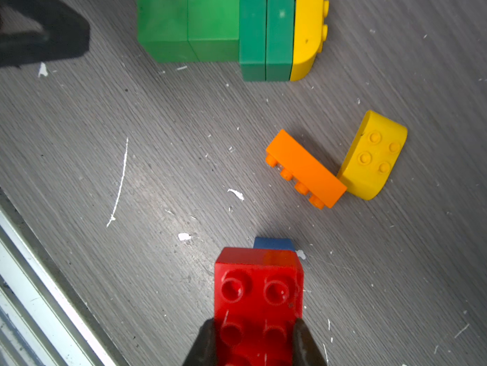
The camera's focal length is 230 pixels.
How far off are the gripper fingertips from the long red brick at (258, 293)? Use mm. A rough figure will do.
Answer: 23
